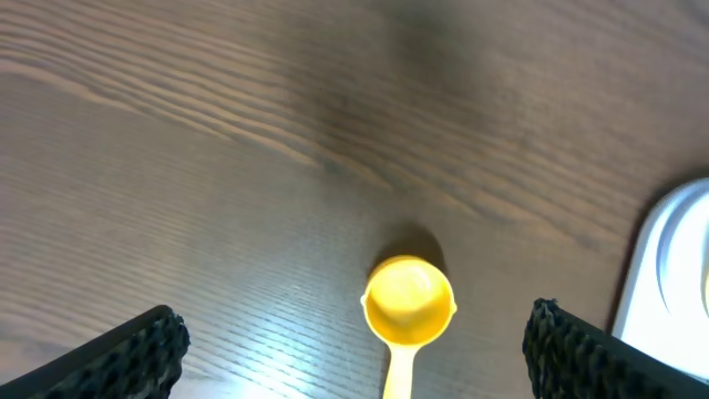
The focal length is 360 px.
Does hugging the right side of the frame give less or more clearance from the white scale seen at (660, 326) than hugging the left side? less
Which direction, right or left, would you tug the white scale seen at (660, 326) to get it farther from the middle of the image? right
